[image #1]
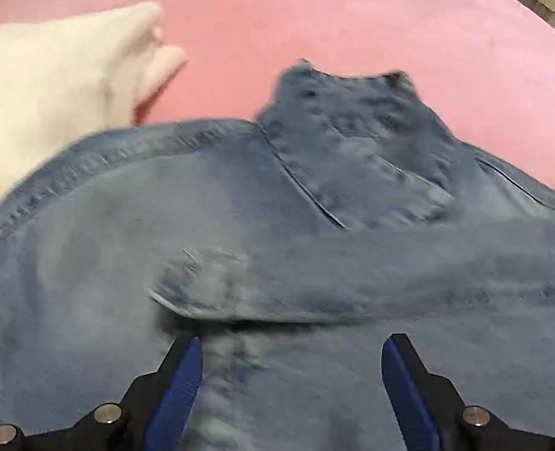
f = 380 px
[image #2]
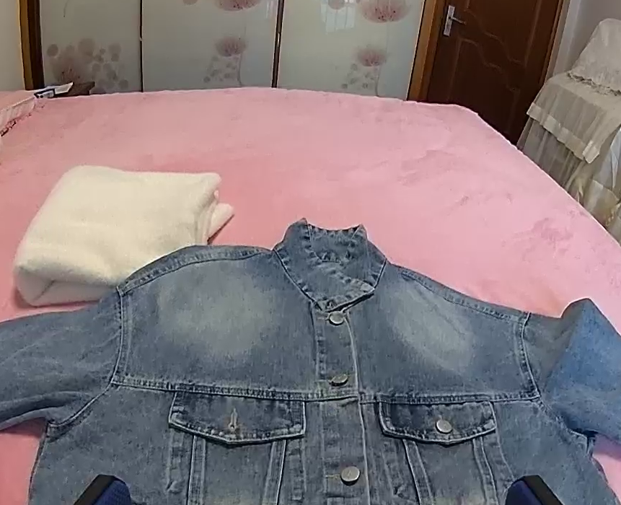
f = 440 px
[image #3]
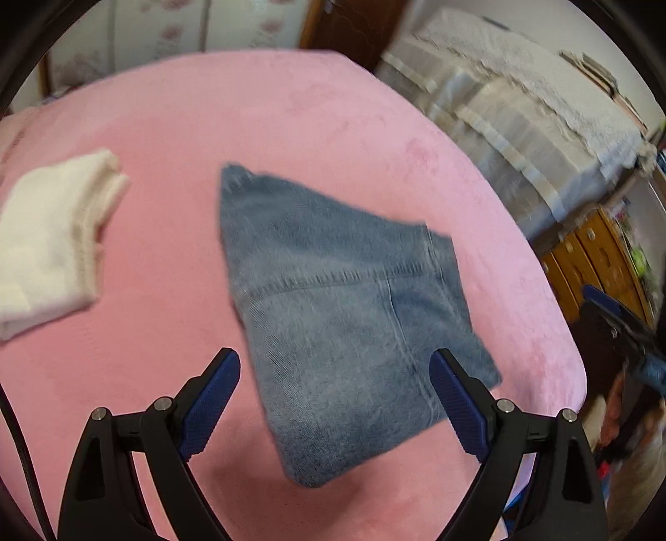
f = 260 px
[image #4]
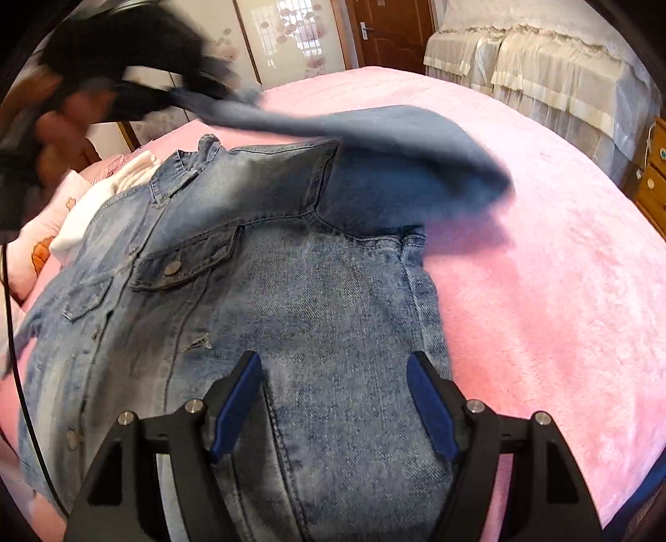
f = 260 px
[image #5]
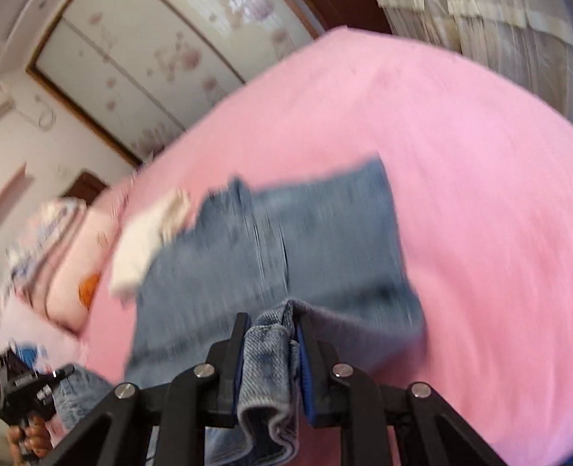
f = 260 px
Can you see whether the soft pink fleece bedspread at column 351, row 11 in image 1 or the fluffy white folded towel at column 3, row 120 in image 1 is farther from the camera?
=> the soft pink fleece bedspread
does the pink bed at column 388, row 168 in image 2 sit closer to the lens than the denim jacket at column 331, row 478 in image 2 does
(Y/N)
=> N
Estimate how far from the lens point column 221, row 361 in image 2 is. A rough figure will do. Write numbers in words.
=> forty-four centimetres
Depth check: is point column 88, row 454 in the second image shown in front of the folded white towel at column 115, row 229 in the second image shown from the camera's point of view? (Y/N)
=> Y
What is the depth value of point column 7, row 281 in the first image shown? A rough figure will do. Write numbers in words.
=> eighteen centimetres
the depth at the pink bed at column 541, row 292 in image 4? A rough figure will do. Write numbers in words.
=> twelve centimetres
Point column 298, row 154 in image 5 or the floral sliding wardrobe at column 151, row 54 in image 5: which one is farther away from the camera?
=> the floral sliding wardrobe at column 151, row 54 in image 5
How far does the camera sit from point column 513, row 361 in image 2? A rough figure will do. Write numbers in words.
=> forty-eight centimetres
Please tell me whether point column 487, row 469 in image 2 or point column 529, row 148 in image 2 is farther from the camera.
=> point column 529, row 148 in image 2
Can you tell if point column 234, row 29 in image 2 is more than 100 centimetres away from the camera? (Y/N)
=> Y
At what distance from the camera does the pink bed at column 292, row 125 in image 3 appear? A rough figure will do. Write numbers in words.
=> forty-three centimetres
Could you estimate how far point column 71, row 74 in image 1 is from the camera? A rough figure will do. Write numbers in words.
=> twenty-four centimetres
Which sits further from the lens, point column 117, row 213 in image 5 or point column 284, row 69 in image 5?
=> point column 117, row 213 in image 5
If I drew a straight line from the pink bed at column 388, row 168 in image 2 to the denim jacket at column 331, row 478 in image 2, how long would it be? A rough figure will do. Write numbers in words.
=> seventy-five centimetres
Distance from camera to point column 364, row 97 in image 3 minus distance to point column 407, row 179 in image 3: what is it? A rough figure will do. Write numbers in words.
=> nineteen centimetres
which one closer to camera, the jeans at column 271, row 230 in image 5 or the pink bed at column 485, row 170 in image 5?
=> the pink bed
